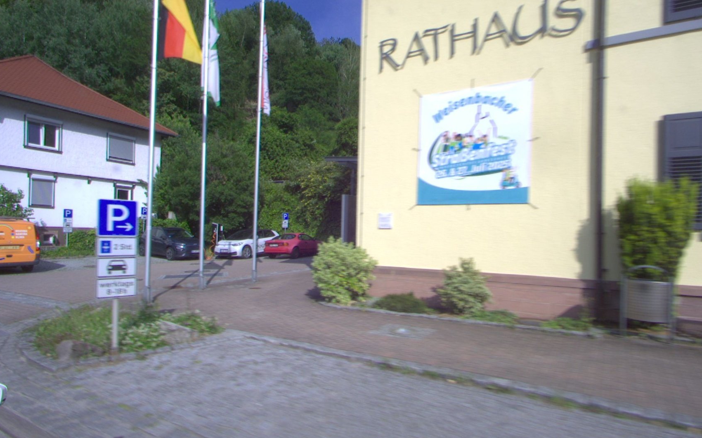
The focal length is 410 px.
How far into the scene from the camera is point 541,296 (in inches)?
250

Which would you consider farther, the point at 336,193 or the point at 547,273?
the point at 336,193

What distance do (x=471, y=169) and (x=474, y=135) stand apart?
58cm

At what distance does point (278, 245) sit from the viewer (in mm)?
20858

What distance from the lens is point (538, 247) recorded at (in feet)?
21.4

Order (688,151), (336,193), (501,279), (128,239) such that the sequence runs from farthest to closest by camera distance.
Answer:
(336,193) → (501,279) → (688,151) → (128,239)

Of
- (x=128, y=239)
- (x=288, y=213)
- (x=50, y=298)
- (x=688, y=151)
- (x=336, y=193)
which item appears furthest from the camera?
(x=288, y=213)

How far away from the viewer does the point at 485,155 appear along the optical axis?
7.02m

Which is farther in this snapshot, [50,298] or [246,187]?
[246,187]

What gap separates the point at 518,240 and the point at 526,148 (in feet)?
4.85

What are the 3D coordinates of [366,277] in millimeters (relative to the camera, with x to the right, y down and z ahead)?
(313, 1110, 7889)

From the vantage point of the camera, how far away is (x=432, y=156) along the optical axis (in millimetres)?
7577

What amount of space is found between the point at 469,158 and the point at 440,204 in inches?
37.5

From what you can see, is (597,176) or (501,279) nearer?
(597,176)

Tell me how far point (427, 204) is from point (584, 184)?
261cm

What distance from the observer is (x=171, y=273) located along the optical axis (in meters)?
14.4

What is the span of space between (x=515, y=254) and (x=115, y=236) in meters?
5.84

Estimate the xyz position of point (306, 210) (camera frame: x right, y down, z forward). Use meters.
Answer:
(-2.73, -0.47, 25.18)

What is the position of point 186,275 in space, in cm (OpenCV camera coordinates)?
(-555, 183, 1384)

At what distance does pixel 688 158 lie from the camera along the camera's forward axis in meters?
5.45

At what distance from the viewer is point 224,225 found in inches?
958

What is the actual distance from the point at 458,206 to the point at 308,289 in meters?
4.71

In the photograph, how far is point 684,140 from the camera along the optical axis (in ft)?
17.9
